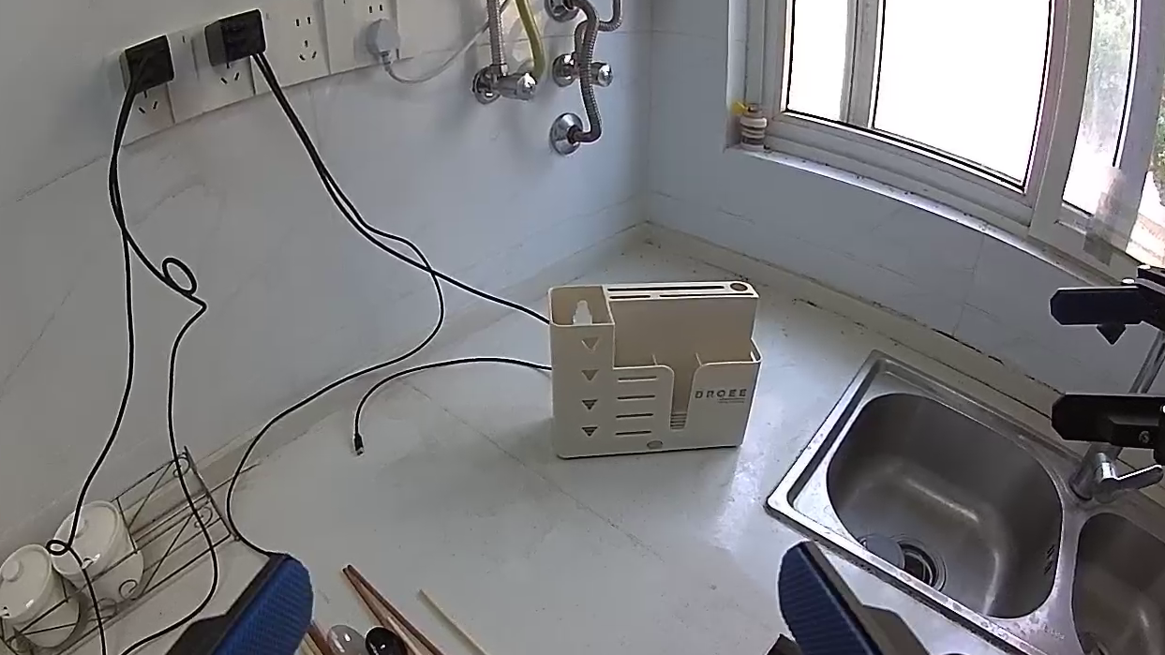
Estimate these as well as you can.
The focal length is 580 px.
Prompt: I'd like to know the width of the cream utensil holder @ (655,371).
(A) 4.1 cm
(B) 20.8 cm
(C) 7.0 cm
(D) 12.1 cm
Response: B

Prompt: Out of the cream utensil holder @ (655,371) and the double steel sink @ (960,493), which one is the farther away?
(A) the double steel sink
(B) the cream utensil holder
Response: A

Prompt: what depth is the white counter @ (557,577) at
(A) 18.6 cm
(B) 50.7 cm
(C) 30.7 cm
(D) 11.3 cm
Response: B

